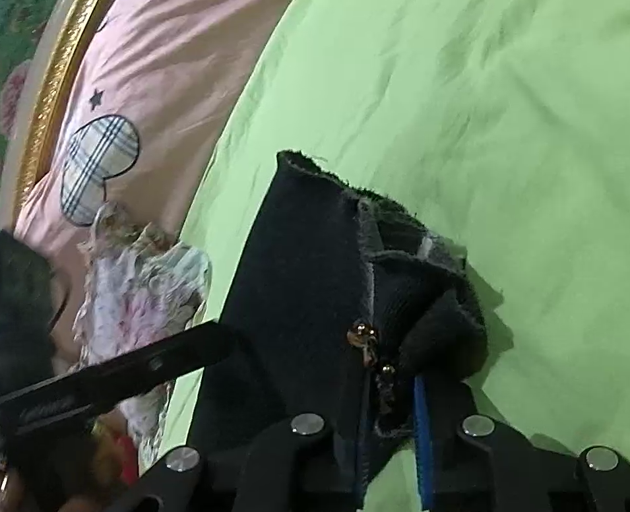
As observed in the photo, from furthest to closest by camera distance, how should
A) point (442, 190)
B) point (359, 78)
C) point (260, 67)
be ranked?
point (260, 67), point (359, 78), point (442, 190)

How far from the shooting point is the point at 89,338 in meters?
0.706

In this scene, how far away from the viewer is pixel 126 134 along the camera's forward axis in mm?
630

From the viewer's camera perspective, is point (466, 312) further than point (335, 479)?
Yes

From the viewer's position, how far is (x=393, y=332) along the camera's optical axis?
113 mm

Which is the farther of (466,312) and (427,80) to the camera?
(427,80)

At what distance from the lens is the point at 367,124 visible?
0.244 m

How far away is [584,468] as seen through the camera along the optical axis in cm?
5.8

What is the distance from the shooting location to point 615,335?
7.3 centimetres

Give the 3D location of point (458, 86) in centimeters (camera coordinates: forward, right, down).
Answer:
(15.9, 6.0, -7.4)

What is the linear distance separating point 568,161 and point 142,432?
34.60 inches

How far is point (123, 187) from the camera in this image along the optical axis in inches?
25.74

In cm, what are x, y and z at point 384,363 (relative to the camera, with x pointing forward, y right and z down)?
(10.9, 1.9, 3.0)

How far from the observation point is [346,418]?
0.291 ft

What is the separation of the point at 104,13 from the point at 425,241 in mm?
874

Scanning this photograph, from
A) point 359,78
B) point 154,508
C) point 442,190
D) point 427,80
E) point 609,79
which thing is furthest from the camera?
point 359,78

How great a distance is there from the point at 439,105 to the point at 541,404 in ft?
0.442

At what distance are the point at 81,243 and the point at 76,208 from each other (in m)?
0.064

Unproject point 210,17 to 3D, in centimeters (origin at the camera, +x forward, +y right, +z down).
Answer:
(57.0, -18.8, -38.0)

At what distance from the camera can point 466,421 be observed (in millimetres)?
78

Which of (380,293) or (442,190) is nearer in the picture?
(380,293)

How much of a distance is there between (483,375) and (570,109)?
85 mm
